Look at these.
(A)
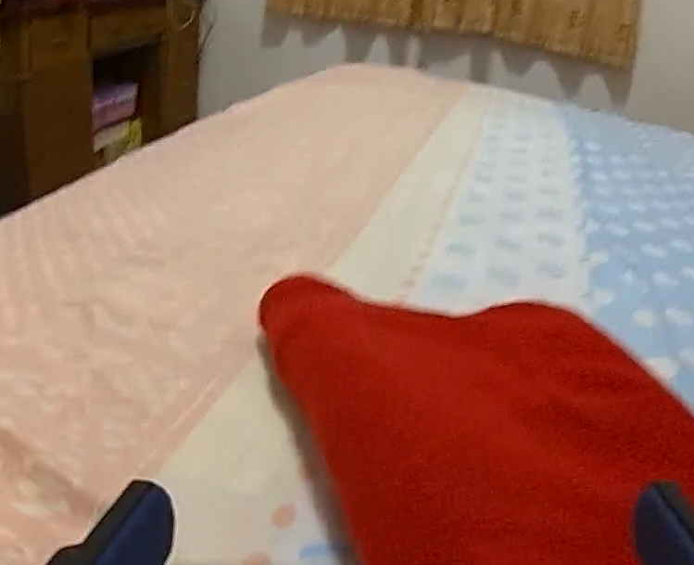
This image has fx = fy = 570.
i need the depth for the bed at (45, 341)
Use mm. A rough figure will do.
322
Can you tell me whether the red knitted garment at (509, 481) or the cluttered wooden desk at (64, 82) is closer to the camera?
red knitted garment
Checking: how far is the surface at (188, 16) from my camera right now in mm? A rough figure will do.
2124
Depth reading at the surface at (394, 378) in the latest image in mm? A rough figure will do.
229
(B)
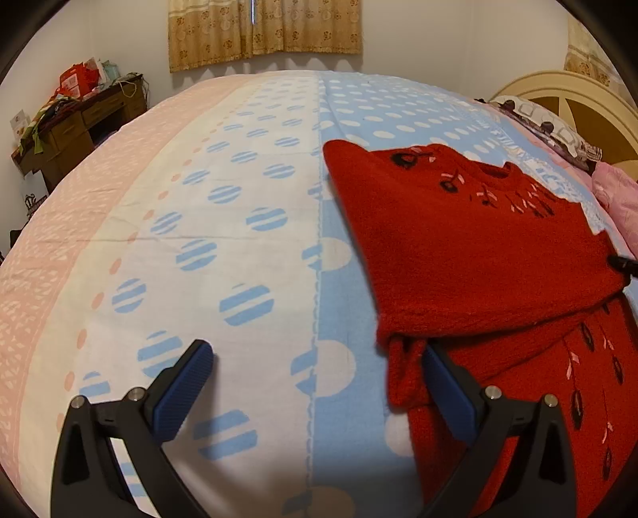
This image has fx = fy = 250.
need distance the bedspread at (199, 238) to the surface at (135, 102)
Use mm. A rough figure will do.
2138
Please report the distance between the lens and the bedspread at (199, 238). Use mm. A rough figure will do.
162
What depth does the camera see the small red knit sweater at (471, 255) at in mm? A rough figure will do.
123
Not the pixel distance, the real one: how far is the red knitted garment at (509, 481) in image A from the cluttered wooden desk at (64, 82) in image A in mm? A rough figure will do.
1777
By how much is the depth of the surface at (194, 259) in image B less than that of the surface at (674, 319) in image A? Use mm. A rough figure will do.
276
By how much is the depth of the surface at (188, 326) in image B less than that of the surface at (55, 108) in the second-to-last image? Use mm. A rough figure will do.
1396
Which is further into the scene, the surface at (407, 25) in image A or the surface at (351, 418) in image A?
surface at (407, 25) in image A
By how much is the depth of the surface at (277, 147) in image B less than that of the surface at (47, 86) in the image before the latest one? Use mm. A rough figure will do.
1205
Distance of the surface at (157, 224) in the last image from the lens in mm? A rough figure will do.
172
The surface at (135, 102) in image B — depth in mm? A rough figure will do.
1188
